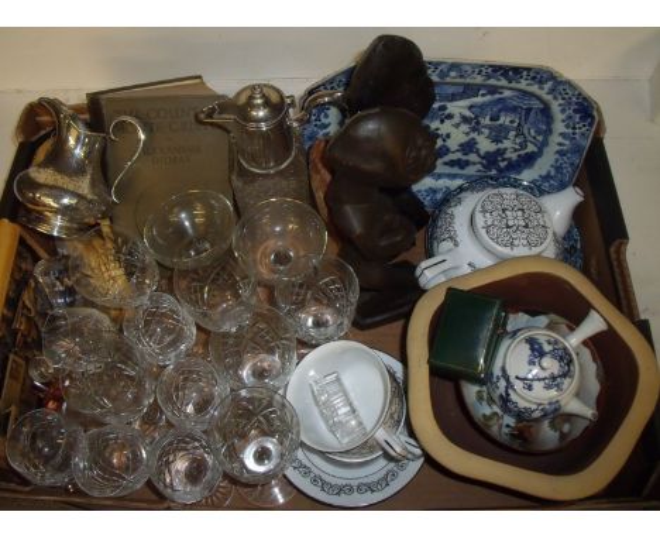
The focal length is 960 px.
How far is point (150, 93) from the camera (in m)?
1.044
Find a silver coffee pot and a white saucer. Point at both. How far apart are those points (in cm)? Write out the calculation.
Silver coffee pot: pixel (260, 124), depth: about 95.5 cm
White saucer: pixel (353, 474), depth: about 100.2 cm
Difference across the image: about 36.9 cm
Depth difference = 100.2 - 95.5 = 4.7 cm
Distance = sqrt(difference across the image^2 + depth difference^2) = sqrt(36.9^2 + 4.7^2) = 37.2 cm
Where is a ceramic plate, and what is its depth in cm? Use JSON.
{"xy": [490, 126], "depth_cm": 107.7}
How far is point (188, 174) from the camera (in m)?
1.086
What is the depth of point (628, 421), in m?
0.864
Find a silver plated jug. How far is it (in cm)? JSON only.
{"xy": [71, 175], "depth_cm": 100.9}
